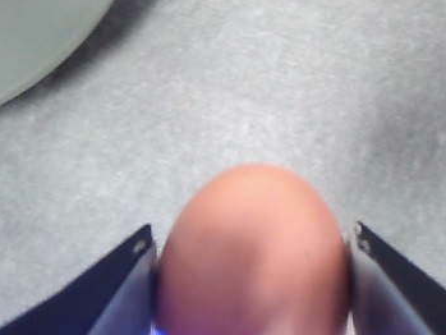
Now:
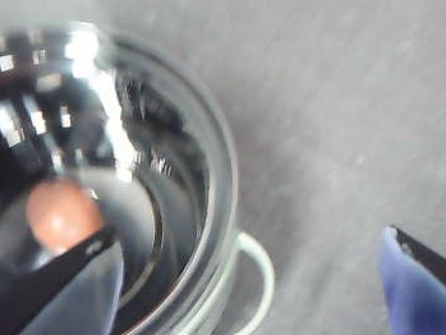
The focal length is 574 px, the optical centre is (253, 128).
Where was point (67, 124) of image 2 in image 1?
out of view
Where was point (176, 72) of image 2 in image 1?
out of view
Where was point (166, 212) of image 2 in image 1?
out of view
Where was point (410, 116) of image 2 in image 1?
out of view
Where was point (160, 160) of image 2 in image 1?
out of view
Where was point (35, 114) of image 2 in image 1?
out of view
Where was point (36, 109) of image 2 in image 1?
out of view
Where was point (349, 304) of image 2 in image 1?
out of view
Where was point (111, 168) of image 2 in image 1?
out of view
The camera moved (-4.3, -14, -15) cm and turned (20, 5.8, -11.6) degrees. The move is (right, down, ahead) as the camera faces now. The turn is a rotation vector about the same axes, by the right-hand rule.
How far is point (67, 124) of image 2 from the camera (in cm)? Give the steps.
Match in image 1: out of view, so can't triangulate
Depth by eye ≈ 43.8 cm
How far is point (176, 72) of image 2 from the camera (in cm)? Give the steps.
Match in image 1: out of view, so can't triangulate
Depth by eye ≈ 38.3 cm
